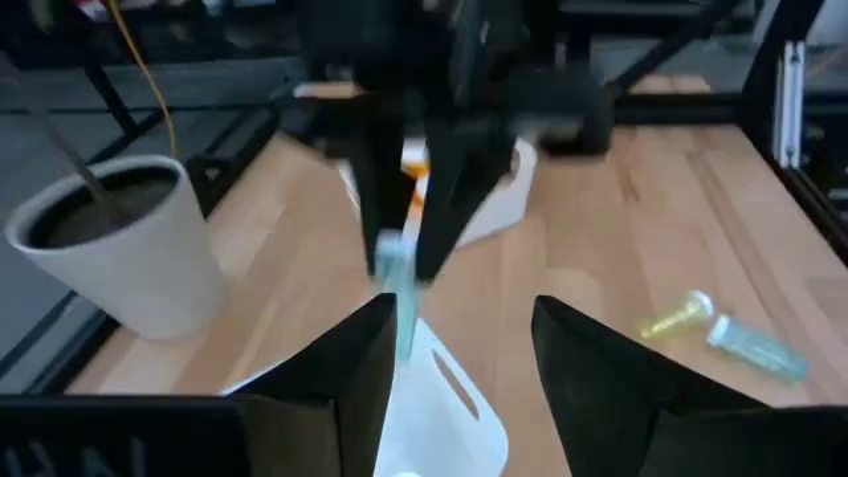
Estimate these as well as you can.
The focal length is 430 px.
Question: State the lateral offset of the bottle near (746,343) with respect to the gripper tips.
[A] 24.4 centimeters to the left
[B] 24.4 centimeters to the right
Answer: [B]

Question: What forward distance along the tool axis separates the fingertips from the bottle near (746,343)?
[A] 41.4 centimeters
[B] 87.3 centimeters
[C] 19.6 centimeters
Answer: [C]

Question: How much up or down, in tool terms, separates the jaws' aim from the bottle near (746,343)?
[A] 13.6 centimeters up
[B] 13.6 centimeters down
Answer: [B]

